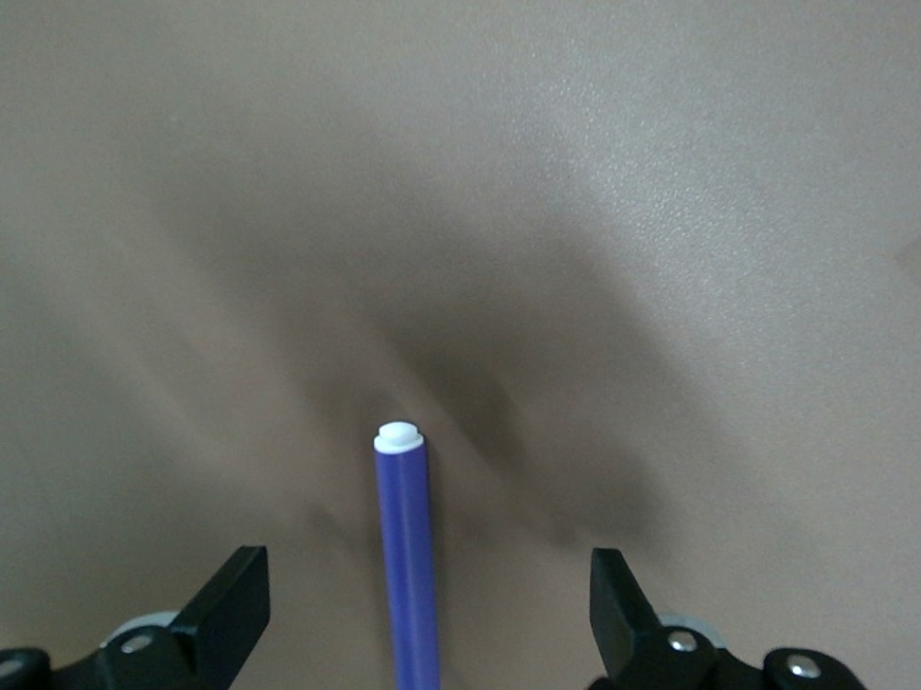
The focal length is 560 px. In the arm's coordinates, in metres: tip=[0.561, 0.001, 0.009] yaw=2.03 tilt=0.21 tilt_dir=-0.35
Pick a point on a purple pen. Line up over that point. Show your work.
Purple pen: at (405, 561)
Where the gripper would land: (441, 530)
Error right in the image ≈ -0.012 m
Error up in the image ≈ -0.009 m
Image right, in the arm's axes = (cos(yaw), sin(yaw)) = (cos(2.03), sin(2.03)) = (-0.443, 0.896)
Image up, in the arm's axes = (-sin(yaw), cos(yaw)) = (-0.896, -0.443)
Move = error right * image right + error up * image up = -0.012 * (-0.443, 0.896) + (-0.009) * (-0.896, -0.443) = (0.013, -0.007) m
New position = tip + move = (0.561, 0.001) + (0.013, -0.007) = (0.574, -0.006) m
Distance to move = sqrt(0.013^2 + (-0.007)^2) = 0.015 m
Lined up to begin with (within 0.02 m)? 0.015 < 0.02, so yes
